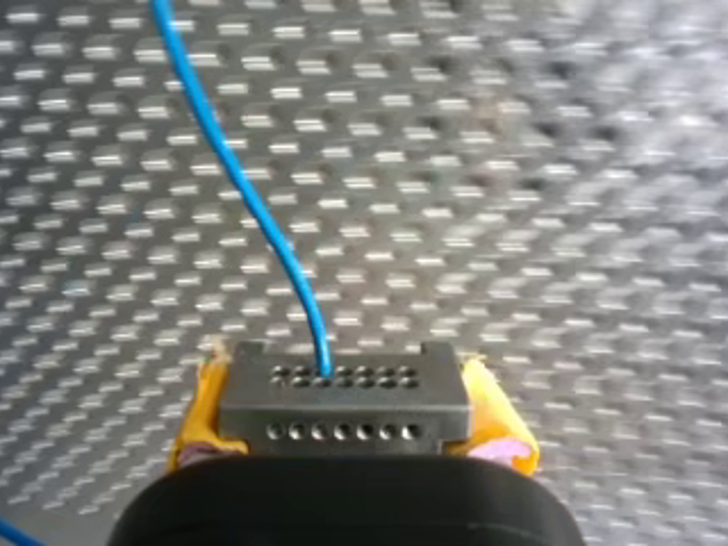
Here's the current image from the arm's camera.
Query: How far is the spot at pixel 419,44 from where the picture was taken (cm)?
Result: Around 23.6 centimeters.
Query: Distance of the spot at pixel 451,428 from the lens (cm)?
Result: Close to 11.7 centimeters.
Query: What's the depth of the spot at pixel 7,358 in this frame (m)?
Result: Roughly 0.316 meters.
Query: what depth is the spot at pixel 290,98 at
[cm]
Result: Its depth is about 24.9 centimeters.
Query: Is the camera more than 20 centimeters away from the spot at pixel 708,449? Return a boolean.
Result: True
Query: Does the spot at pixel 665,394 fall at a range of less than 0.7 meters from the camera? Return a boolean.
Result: True
